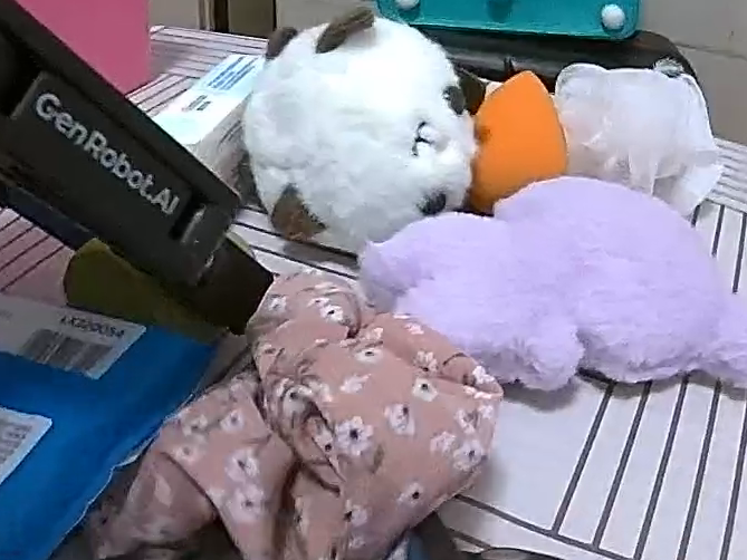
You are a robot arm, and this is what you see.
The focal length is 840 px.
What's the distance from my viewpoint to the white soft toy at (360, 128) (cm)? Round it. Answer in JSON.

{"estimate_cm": 23}

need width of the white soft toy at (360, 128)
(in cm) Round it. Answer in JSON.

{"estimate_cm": 7}

